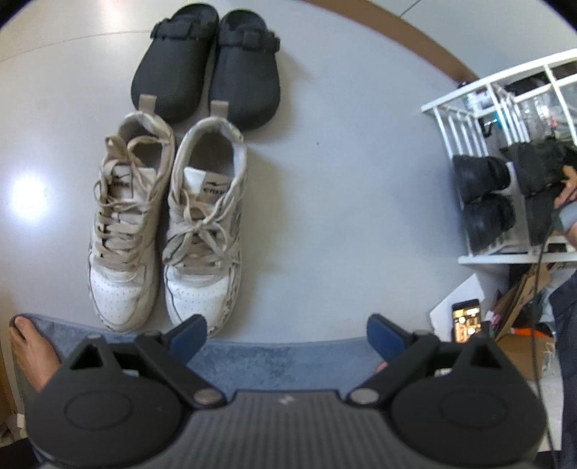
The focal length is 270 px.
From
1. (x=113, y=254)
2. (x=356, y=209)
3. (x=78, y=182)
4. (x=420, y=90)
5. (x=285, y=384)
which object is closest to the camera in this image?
(x=113, y=254)

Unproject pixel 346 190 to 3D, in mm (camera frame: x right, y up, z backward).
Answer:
(110, 117, -475)

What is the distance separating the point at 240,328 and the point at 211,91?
376 mm

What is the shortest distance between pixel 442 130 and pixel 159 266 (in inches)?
27.63

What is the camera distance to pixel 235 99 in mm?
338

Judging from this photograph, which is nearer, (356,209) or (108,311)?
(108,311)

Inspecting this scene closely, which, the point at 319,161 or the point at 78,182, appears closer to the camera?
the point at 78,182

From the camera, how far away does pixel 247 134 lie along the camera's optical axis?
410 millimetres

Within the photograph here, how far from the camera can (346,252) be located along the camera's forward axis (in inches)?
18.63

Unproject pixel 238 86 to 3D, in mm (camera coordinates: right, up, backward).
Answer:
(-72, 251, -337)

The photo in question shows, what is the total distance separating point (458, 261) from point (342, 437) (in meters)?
0.708

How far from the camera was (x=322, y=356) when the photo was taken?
1.473ft

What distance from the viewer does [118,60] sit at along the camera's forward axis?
12.56 inches

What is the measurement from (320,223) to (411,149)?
318mm

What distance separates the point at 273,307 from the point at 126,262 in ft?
0.780

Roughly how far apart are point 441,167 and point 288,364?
1.962 feet

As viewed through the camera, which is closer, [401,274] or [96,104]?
[96,104]

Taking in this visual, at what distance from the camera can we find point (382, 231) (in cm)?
50.4

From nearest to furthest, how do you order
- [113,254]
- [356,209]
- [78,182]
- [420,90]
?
1. [113,254]
2. [78,182]
3. [356,209]
4. [420,90]

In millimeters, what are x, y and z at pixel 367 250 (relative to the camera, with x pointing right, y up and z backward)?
(153, 7, -490)

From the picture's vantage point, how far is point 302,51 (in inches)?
17.68

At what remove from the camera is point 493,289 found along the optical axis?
0.692m

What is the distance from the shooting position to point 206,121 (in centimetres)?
27.8
